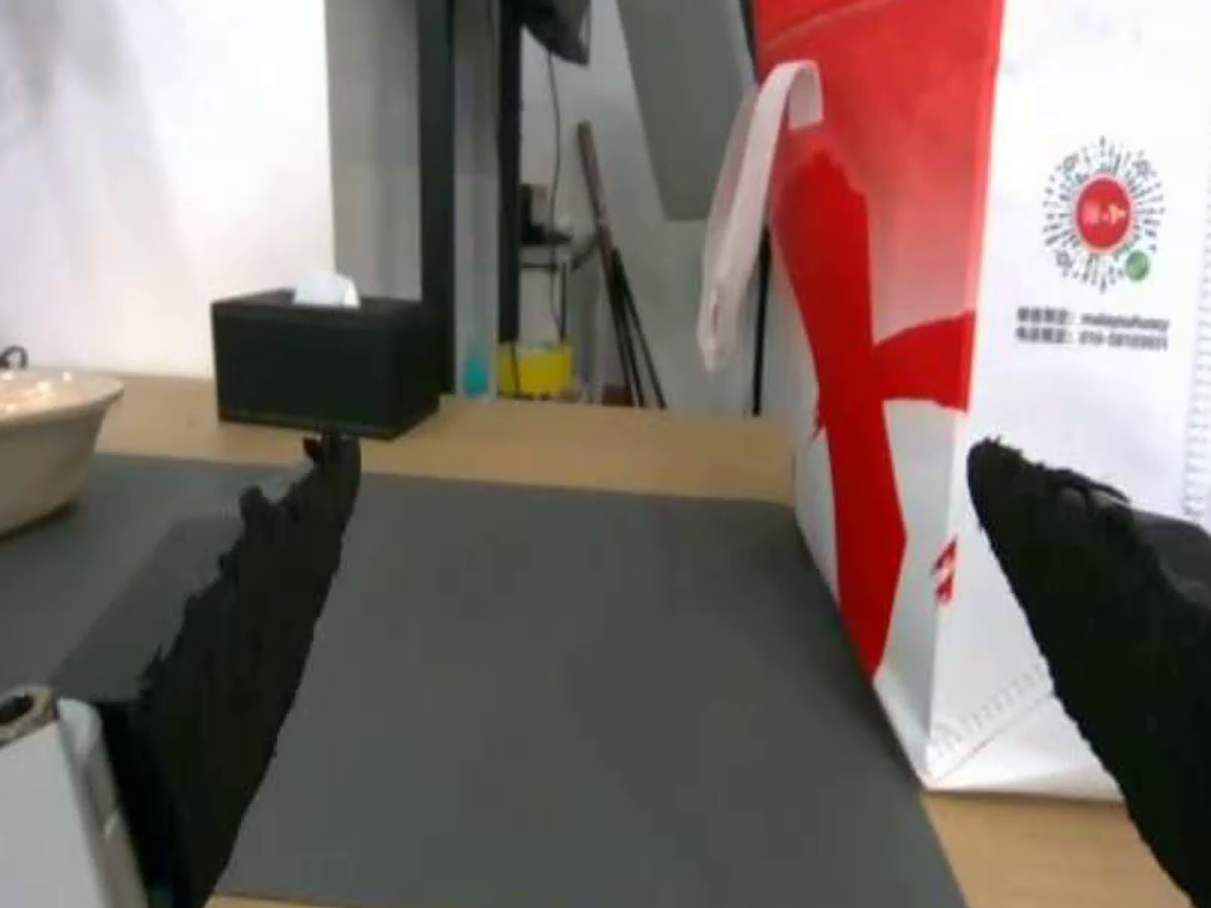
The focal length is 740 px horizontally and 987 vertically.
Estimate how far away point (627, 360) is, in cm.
293.0
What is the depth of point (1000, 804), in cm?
33.9
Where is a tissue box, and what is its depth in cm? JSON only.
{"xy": [348, 368], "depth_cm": 72.1}
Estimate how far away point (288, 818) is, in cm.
31.2
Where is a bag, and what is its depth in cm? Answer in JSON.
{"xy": [987, 142], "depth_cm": 30.0}
